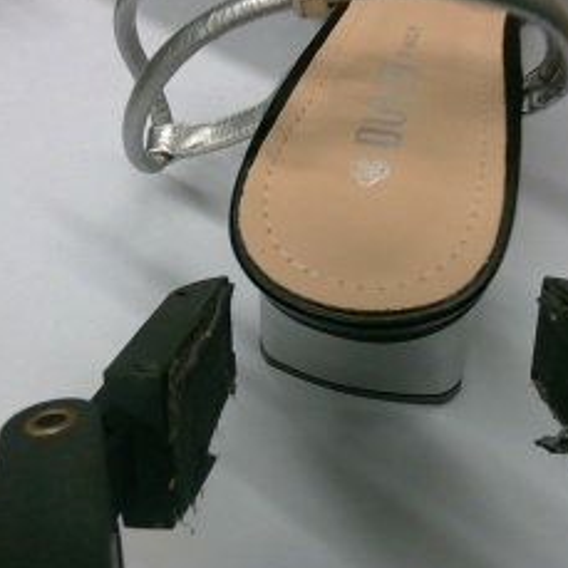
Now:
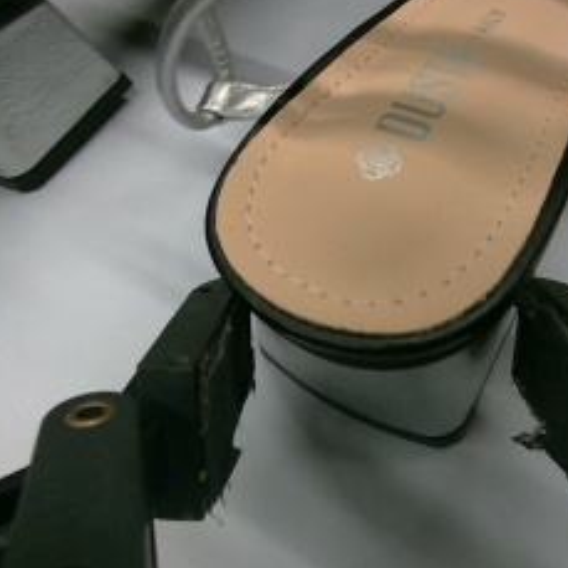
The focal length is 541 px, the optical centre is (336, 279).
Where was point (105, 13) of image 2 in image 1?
out of view
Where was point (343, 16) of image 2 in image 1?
out of view
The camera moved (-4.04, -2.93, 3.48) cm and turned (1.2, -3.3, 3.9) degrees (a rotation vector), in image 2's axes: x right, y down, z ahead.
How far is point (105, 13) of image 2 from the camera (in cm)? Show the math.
Match in image 1: out of view, so can't triangulate
Depth: about 20.2 cm
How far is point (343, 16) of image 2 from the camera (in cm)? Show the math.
Match in image 1: out of view, so can't triangulate
Depth: about 19.0 cm
